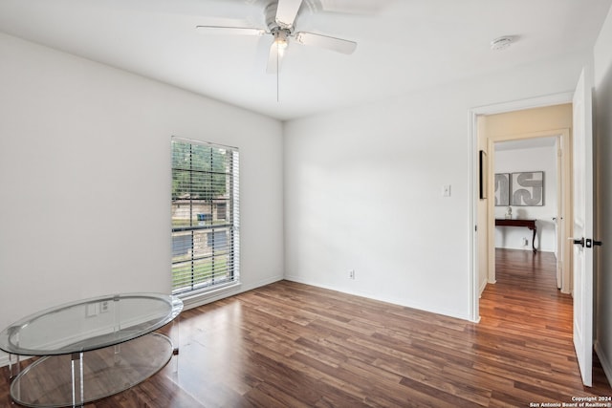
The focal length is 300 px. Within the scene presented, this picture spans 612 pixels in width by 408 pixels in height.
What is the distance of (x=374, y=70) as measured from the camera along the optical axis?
9.29 ft

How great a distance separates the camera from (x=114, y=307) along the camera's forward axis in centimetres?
239

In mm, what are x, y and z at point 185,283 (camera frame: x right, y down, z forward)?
(-1381, 914, 3406)

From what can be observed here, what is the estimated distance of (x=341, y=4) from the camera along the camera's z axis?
188 centimetres

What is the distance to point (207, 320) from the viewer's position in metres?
3.05

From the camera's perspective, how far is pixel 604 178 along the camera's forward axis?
6.97 ft

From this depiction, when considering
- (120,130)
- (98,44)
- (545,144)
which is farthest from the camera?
(545,144)

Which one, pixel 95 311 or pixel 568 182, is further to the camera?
pixel 568 182

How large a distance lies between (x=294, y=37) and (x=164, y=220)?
2.25 meters

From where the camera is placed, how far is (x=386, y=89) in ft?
10.9

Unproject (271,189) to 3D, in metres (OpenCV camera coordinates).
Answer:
(-0.52, -0.21, 4.43)

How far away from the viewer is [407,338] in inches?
103

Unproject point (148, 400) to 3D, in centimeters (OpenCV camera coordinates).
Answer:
(-97, 121, 182)

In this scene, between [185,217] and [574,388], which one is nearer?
[574,388]

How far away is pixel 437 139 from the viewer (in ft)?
10.6

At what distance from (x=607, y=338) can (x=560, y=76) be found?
6.94 ft

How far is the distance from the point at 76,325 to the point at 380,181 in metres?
3.19

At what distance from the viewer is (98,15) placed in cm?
199

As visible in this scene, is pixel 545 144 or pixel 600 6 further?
pixel 545 144

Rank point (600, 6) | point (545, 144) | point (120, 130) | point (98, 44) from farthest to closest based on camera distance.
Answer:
point (545, 144), point (120, 130), point (98, 44), point (600, 6)

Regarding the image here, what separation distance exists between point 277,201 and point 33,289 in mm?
2894

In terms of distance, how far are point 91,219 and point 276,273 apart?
2.59m

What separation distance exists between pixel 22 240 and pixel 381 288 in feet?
11.4
